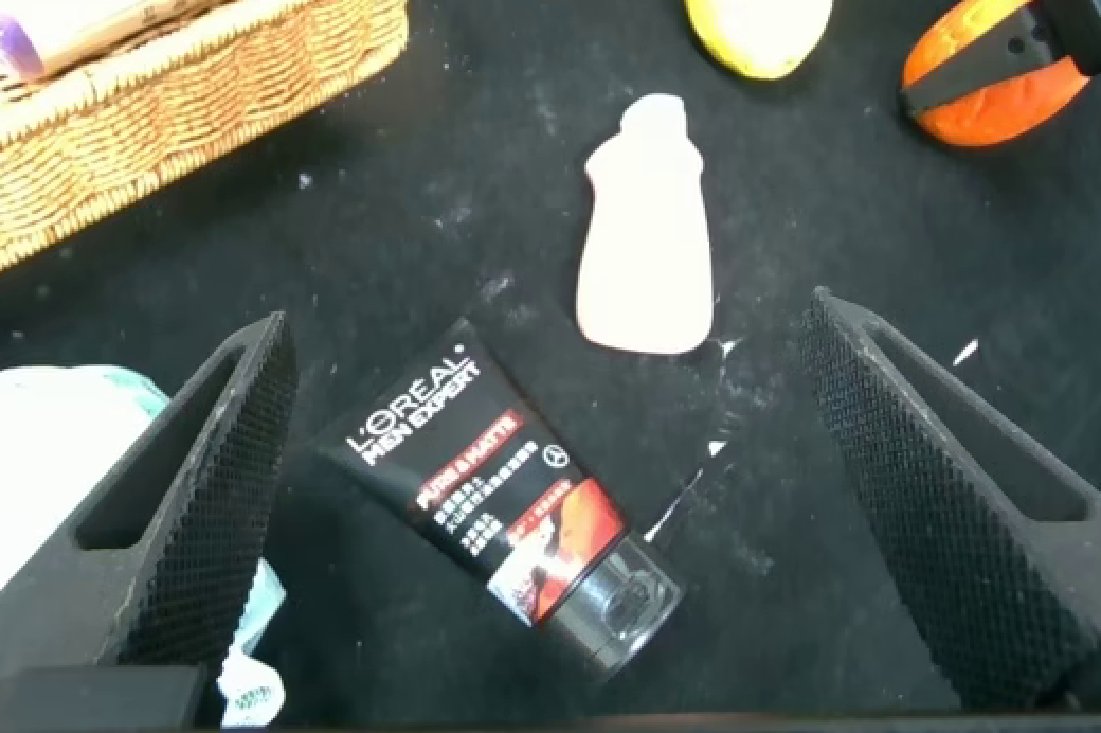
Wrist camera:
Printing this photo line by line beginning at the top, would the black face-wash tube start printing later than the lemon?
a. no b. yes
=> b.
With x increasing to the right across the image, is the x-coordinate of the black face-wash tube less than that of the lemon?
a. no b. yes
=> b.
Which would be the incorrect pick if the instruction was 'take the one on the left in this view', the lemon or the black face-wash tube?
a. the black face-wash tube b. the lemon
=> b.
